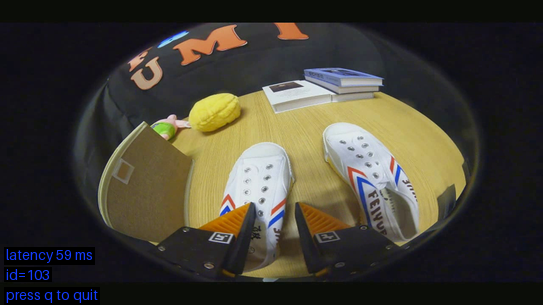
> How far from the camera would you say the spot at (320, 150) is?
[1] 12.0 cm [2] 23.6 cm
2
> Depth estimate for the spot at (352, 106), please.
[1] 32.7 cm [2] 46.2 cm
1
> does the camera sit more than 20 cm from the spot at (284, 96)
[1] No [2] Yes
2
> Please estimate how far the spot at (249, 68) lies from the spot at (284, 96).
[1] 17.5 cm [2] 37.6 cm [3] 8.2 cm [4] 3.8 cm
2
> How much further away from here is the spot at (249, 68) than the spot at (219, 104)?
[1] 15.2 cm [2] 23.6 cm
2
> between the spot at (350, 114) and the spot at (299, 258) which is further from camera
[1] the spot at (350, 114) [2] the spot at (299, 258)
1
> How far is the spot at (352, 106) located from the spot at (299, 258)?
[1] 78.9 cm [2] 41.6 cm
2
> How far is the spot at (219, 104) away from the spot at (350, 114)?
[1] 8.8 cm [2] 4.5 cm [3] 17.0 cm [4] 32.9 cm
4
